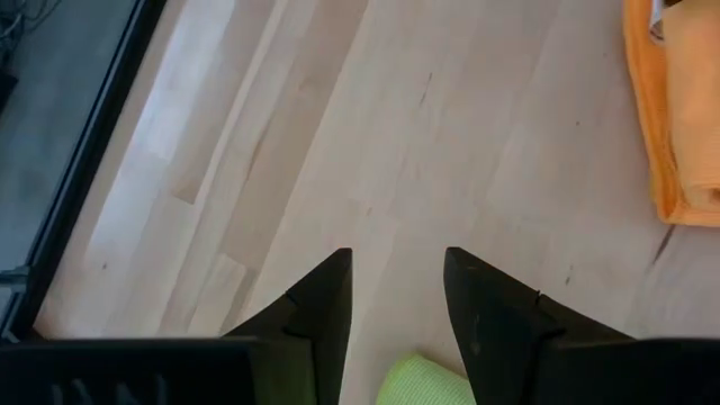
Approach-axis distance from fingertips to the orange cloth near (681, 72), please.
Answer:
119 millimetres
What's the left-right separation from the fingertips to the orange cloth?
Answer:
Right by 167 millimetres
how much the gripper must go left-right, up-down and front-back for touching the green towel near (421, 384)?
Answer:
Right by 23 millimetres / down by 111 millimetres / forward by 64 millimetres
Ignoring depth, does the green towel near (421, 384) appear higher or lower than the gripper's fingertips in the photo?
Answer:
Lower
